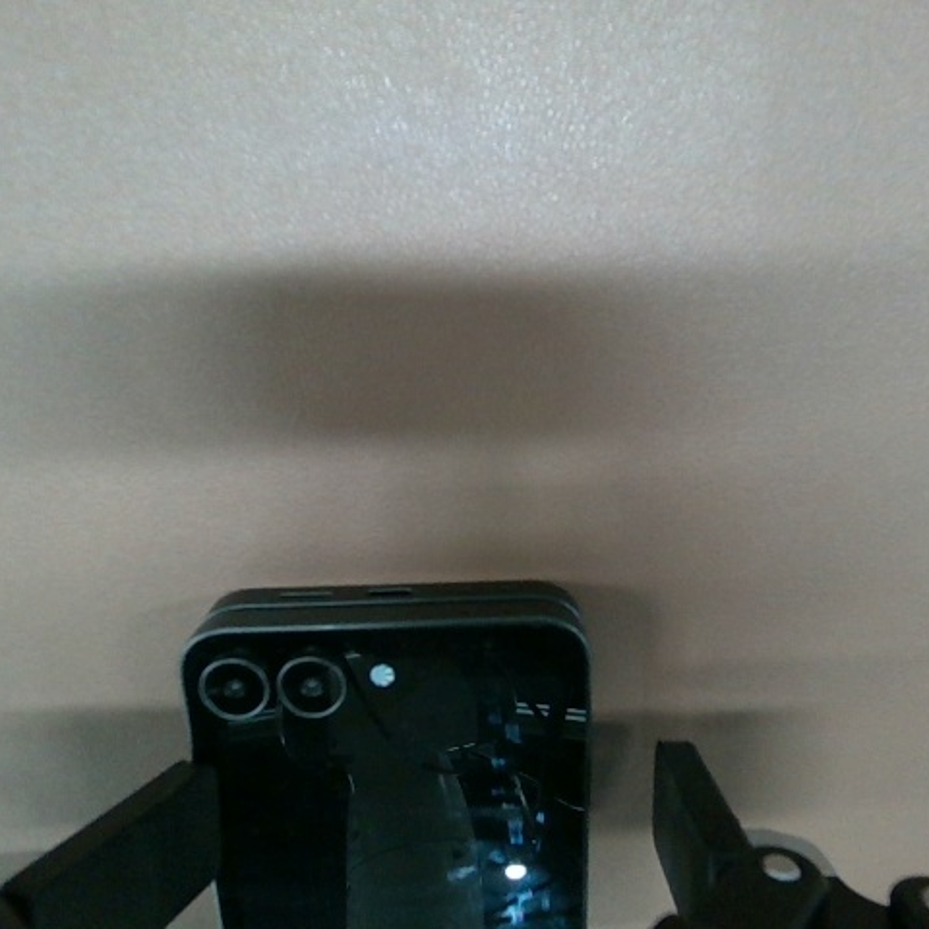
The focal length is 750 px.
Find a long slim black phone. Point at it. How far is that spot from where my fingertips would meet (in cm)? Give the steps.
Where the fingertips would meet: at (435, 756), depth ≈ 16.4 cm
Long slim black phone: at (391, 734), depth ≈ 13.2 cm
Ahead = object depth − fingertip depth = 13.2 − 16.4 = -3.2 cm
Right of the fingertips ≈ -0.6 cm
Down from the fingertips ≈ -1.6 cm
Total distance = √(ahead² + right² + down²) = √((-3.2)² + (-0.6)² + (-1.6)²) = 3.6 cm
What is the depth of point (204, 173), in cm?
11.7
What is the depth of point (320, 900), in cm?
14.0
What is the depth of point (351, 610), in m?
0.131
